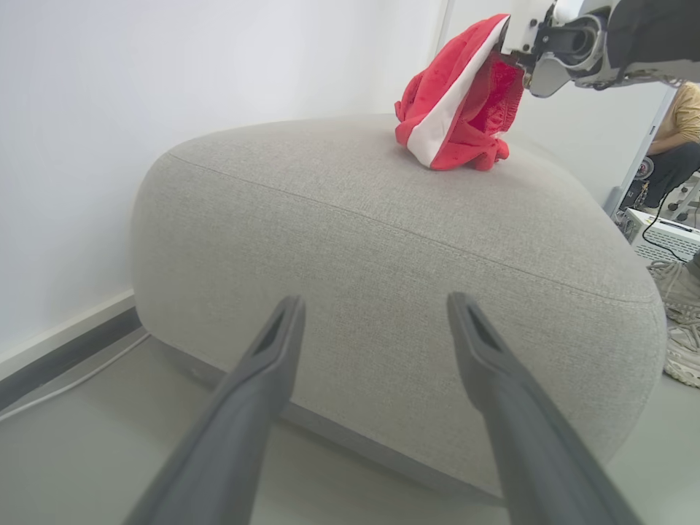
Judging by eye, the red garment seen at (459, 103) is 342 mm from the camera.
The red garment seen at (459, 103) and the seat seen at (389, 240) sit about 161 mm from each other.
From where the picture was taken, the seat seen at (389, 240) is about 300 mm away.
